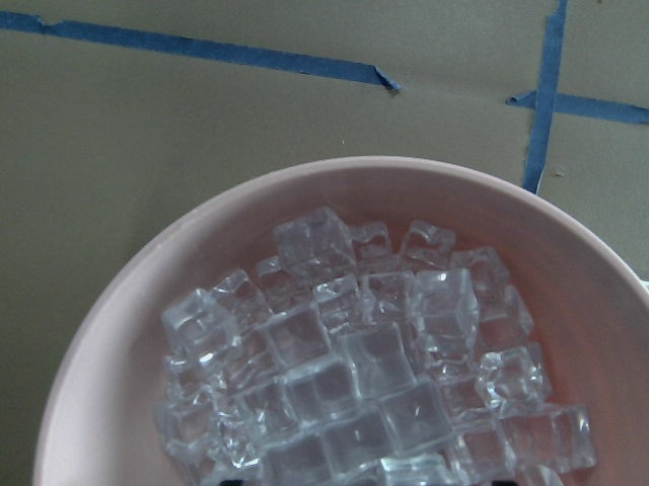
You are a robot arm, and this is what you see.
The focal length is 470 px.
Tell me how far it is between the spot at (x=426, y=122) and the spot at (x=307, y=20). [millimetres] 82 millimeters
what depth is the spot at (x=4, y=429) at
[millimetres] 238 millimeters
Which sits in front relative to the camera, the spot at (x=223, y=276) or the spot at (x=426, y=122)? the spot at (x=223, y=276)
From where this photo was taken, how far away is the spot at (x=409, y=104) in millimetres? 244 millimeters
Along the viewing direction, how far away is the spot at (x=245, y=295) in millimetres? 189 millimeters
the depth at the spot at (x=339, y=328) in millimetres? 182 millimeters
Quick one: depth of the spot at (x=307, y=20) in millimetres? 247 millimeters
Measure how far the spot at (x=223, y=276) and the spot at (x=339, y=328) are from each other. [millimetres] 51 millimeters
